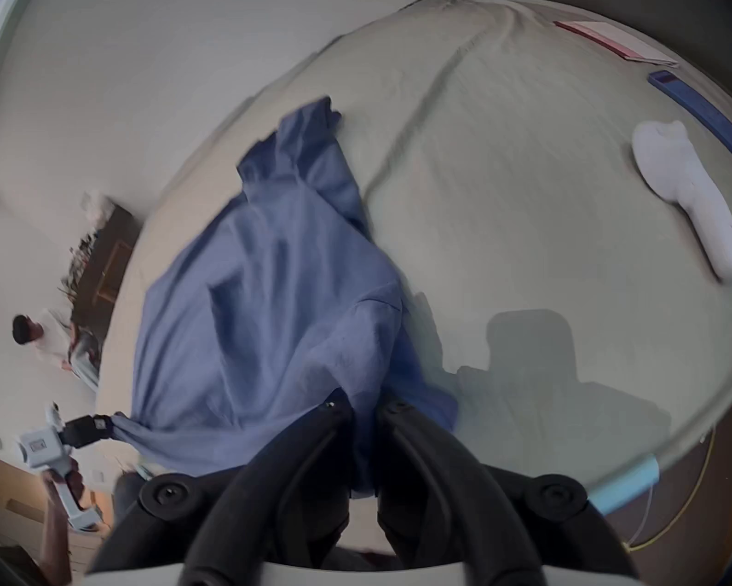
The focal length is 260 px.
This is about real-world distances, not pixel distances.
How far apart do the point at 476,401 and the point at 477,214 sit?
128 mm

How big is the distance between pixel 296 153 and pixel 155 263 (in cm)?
60.5

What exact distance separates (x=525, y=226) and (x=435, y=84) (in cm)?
25.8

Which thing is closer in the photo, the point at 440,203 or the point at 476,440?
the point at 476,440

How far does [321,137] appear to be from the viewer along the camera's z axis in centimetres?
29.4

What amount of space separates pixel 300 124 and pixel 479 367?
0.348 meters

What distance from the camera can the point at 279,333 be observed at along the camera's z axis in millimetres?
206

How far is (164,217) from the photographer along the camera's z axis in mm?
799

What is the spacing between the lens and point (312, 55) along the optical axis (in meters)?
0.814

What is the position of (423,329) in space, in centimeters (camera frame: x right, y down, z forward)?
(3.8, 2.4, 16.7)

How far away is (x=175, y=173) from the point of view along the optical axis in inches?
46.82

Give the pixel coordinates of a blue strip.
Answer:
[698, 115]

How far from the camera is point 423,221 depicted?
197 mm

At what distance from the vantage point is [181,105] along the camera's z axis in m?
0.872

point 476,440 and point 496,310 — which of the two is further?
point 496,310

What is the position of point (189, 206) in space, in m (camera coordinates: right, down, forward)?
(-0.497, -0.237, 0.600)

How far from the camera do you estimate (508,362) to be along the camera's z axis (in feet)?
0.437

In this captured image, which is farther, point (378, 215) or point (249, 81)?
point (249, 81)
